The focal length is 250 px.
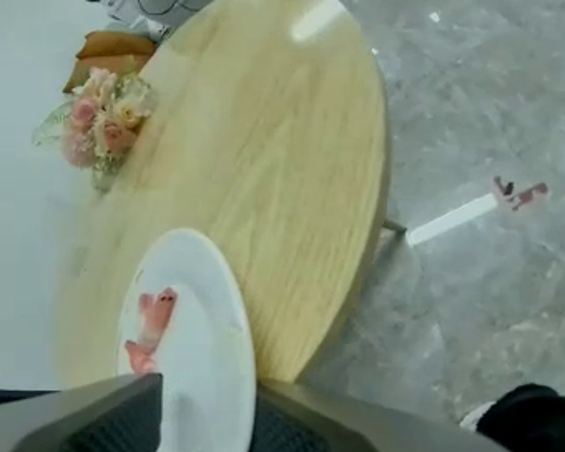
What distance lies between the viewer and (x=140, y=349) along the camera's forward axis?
12.2 cm

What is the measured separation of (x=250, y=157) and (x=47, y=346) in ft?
2.99

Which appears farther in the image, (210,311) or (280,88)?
(280,88)

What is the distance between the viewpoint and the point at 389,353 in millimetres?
662

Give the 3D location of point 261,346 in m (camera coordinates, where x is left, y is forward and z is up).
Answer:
(0.007, 0.096, -0.049)

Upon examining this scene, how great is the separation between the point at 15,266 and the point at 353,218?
0.99 meters

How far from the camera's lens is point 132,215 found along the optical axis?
218 mm

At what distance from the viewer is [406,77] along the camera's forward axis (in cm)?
86.6

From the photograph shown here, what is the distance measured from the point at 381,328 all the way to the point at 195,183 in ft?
2.32

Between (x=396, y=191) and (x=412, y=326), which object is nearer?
(x=412, y=326)

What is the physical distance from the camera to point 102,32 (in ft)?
3.88

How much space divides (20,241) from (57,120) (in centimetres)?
71.3

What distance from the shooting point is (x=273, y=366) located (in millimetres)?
90

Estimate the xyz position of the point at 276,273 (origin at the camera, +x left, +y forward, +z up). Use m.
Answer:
(0.002, 0.106, -0.020)

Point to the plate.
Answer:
[211,354]

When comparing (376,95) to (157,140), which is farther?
(157,140)

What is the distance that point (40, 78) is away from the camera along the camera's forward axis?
0.85 meters

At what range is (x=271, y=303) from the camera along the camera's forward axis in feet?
0.34
